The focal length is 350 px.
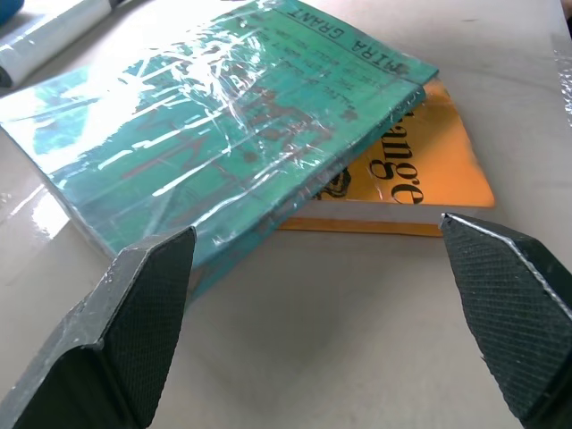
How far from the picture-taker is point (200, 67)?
208 millimetres

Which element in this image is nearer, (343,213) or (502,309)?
(502,309)

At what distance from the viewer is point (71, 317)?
6.1cm

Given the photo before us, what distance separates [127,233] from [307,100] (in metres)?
0.115

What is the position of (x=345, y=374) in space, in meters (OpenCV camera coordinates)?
(0.024, 0.066, 0.144)

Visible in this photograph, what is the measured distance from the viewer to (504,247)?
0.239 ft

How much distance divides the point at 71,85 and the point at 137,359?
0.188 m

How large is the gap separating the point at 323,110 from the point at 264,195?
0.066 metres

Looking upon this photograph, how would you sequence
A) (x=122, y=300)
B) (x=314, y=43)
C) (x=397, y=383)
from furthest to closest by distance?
1. (x=314, y=43)
2. (x=397, y=383)
3. (x=122, y=300)

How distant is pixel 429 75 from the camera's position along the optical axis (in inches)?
8.15

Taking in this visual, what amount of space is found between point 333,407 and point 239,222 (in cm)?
8.2

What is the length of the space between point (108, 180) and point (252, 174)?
0.211 ft

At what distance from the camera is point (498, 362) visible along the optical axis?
0.076m

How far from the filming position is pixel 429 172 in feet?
0.592

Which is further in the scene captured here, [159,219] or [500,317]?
[159,219]

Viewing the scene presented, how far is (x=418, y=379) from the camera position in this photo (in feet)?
0.467

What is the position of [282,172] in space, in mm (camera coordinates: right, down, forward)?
(-1, -19, 159)

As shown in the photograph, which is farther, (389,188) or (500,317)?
(389,188)

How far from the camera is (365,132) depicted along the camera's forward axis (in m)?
0.176

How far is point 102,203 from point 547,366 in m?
0.155

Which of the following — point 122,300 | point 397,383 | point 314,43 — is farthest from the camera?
point 314,43

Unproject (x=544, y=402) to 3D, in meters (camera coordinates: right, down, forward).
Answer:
(0.047, 0.034, 0.063)

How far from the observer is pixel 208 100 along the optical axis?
0.623 feet
